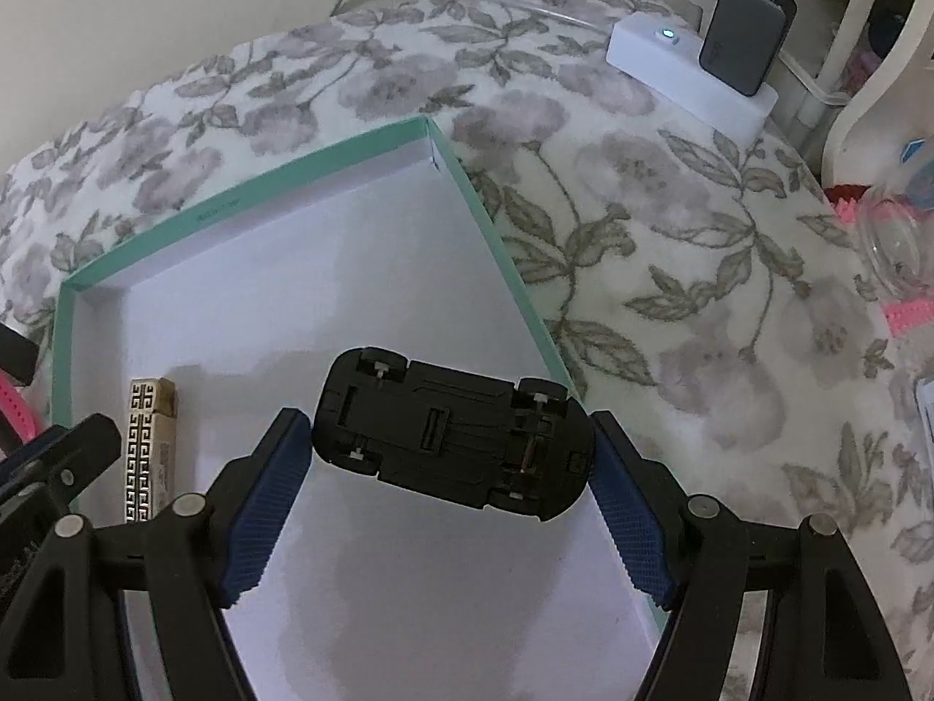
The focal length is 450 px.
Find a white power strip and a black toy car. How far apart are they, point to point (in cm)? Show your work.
White power strip: at (690, 78), depth ≈ 22.8 cm
Black toy car: at (452, 438), depth ≈ 10.9 cm
Gap in the image plane ≈ 22.9 cm
Depth gap = 22.8 - 10.9 = 11.9 cm
Distance = √(gap in the image plane² + depth gap²) = √(22.9² + 11.9²) = 25.8 cm
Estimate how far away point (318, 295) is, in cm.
20.5
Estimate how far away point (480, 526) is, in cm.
15.4
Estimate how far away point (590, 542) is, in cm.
14.6
